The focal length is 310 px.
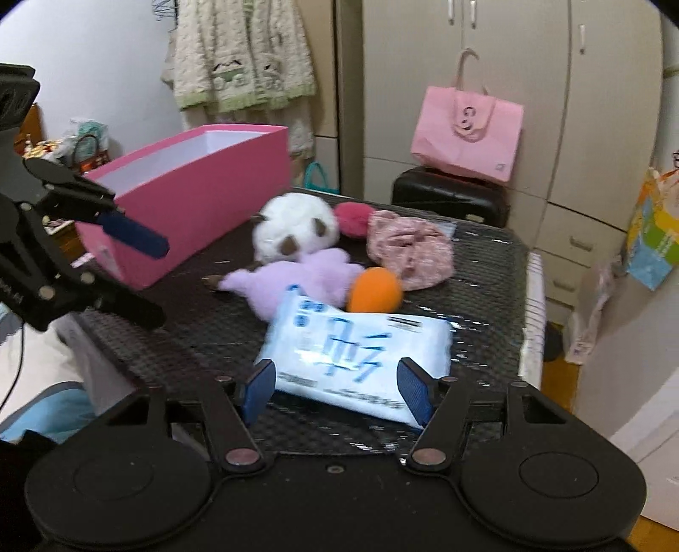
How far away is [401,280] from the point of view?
276 mm

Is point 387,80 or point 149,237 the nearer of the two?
point 149,237

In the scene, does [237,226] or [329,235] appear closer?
[329,235]

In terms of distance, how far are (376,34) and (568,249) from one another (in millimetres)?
1001

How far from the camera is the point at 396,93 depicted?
912 mm

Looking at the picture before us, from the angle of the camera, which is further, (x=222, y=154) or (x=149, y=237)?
(x=222, y=154)

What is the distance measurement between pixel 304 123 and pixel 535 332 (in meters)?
1.293

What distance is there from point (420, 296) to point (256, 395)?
0.208m

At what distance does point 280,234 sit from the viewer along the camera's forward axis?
281 mm

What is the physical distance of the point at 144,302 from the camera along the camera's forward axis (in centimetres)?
14.0

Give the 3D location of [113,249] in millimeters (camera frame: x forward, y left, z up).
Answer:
(255, 218, 45)

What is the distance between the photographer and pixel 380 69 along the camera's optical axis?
0.881m

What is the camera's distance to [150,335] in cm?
25.3

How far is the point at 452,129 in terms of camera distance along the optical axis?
2.622 ft

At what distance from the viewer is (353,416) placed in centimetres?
19.4

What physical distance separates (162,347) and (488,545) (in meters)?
0.273

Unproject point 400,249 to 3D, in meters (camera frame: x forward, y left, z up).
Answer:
(0.278, -0.059, 0.040)

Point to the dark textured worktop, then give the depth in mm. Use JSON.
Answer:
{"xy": [178, 331], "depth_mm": 257}
